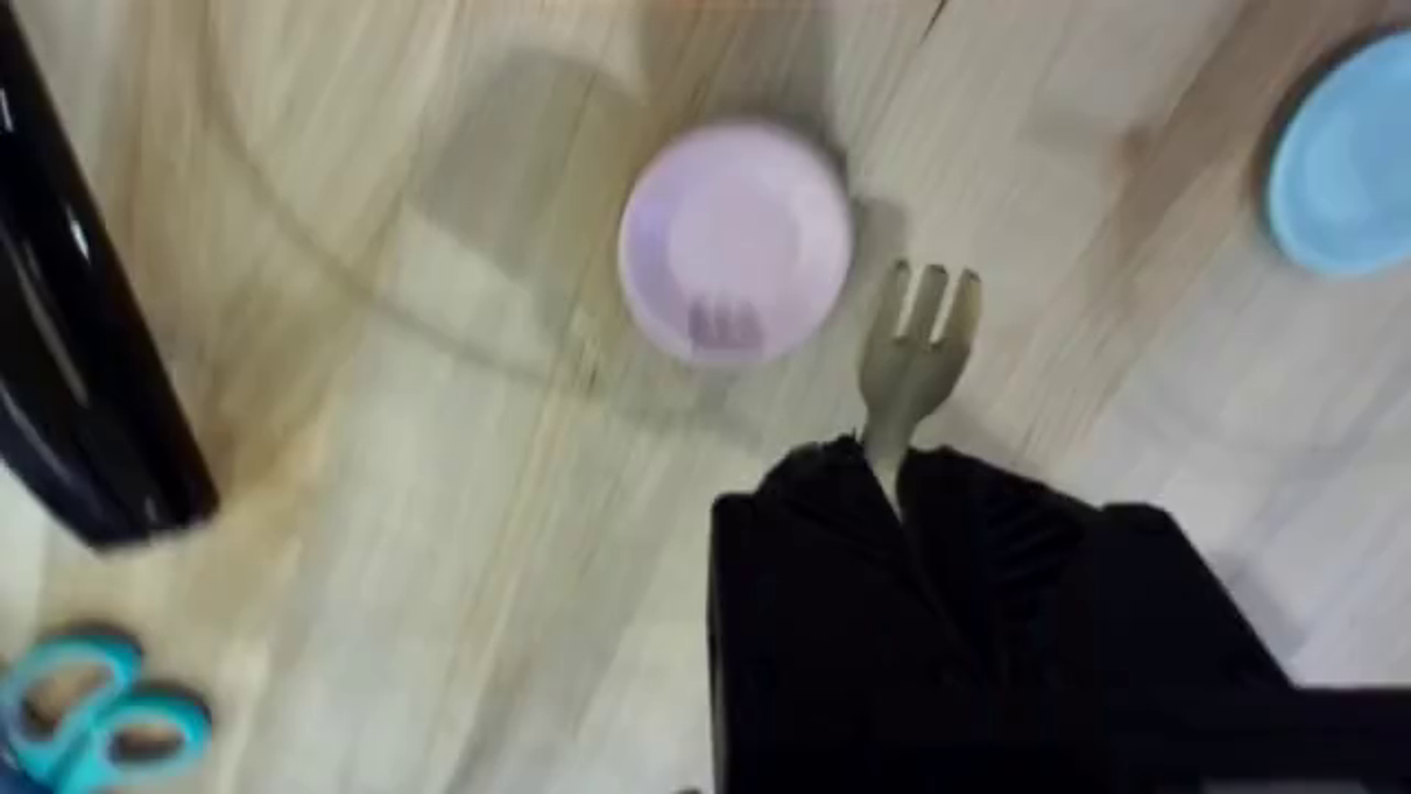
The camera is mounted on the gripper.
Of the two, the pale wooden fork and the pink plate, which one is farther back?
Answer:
the pink plate
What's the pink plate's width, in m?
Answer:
~0.079 m
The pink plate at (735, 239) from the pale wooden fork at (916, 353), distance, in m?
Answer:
~0.099 m
